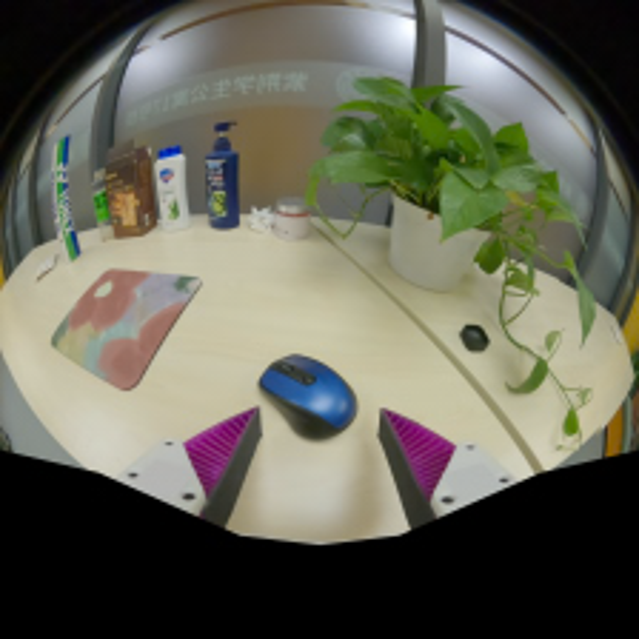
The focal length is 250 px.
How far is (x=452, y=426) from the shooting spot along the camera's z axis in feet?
0.706

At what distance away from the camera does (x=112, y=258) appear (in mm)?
391

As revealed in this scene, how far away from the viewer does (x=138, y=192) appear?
39.5cm

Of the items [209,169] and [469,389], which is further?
[209,169]

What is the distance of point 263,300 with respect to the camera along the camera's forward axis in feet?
1.079

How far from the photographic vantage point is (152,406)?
0.639ft

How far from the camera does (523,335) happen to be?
1.104ft

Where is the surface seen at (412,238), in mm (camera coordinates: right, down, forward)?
(138, -121, 343)

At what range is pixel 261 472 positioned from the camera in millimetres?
172

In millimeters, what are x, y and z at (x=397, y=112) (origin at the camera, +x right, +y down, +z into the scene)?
(107, -283, 239)

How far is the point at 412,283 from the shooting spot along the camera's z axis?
39.9cm

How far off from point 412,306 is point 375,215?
39.9 centimetres

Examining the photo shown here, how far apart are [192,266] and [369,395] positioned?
1.113ft

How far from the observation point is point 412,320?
0.329m

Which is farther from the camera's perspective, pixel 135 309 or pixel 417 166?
pixel 135 309

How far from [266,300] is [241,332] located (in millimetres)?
64

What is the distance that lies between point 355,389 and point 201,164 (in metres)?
0.693

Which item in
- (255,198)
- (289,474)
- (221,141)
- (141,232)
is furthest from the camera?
(255,198)

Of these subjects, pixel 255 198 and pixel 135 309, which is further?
pixel 255 198

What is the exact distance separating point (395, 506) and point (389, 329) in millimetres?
213

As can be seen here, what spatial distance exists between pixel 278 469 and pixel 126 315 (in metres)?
0.289

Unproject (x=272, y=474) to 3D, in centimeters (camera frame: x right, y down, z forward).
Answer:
(-3.9, 12.7, 17.2)

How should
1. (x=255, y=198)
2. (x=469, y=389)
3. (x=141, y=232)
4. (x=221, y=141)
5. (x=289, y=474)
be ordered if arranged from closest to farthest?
1. (x=289, y=474)
2. (x=469, y=389)
3. (x=221, y=141)
4. (x=141, y=232)
5. (x=255, y=198)
